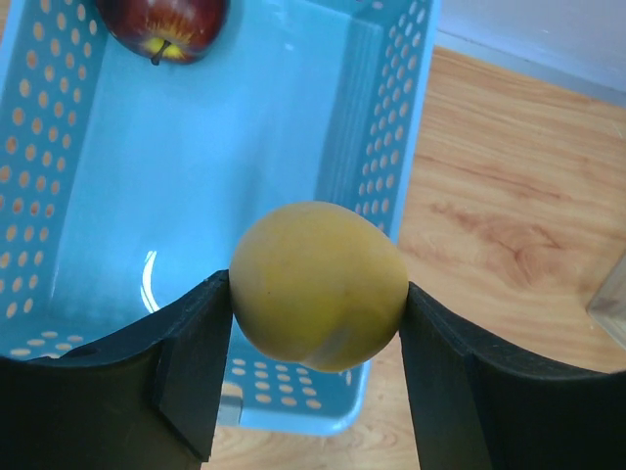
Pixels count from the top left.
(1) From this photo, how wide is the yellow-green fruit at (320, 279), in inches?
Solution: 2.3 in
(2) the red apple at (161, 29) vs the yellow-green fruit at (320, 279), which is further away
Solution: the red apple
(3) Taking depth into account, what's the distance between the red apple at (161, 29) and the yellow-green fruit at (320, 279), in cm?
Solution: 18.6 cm
